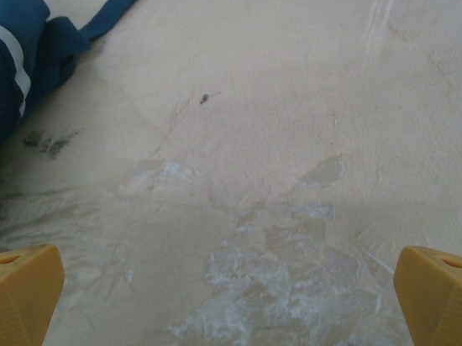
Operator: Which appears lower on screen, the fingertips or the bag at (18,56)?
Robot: In the image, the fingertips appear lower than the bag at (18,56).
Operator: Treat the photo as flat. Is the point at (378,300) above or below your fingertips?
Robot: The point at (378,300) appears below the fingertips in the photo.
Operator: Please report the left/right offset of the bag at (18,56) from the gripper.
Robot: 0.101 meters to the left to line up with the bag.
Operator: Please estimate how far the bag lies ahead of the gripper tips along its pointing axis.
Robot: Roughly 0.089 meters.
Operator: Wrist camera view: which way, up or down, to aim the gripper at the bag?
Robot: Up, in the image.
